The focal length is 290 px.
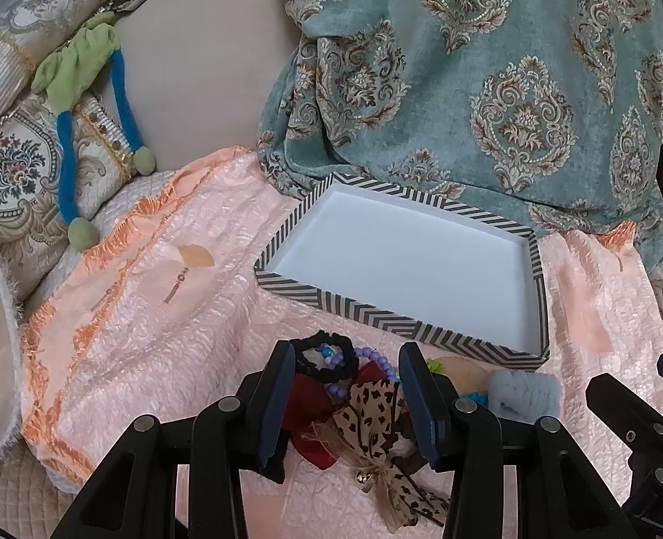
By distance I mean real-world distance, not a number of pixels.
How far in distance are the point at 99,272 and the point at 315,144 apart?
0.420 meters

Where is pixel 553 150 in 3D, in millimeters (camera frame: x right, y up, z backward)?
(391, 219, -384)

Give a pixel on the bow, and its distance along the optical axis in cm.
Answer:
[373, 421], 18.8 cm

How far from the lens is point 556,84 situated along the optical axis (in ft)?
1.068

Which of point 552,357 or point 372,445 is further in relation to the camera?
point 552,357

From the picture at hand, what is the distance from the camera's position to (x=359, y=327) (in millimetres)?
297

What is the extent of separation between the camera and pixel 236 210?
43.6cm

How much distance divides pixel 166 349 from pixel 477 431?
267 mm

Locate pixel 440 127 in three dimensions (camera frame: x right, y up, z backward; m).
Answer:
(0.181, 0.242, -0.432)

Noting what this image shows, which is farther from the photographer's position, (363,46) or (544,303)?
(363,46)

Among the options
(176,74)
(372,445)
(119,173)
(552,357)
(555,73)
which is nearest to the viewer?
(372,445)

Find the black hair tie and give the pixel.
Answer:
(324, 356)

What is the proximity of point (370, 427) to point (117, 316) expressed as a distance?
1.081ft

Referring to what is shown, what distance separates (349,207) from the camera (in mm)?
435

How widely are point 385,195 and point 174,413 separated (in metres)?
0.392

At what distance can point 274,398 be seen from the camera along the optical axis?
0.082 meters

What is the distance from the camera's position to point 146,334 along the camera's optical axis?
28.3 cm

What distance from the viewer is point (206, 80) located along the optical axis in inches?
19.34

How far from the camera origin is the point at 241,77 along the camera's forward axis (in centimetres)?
48.0
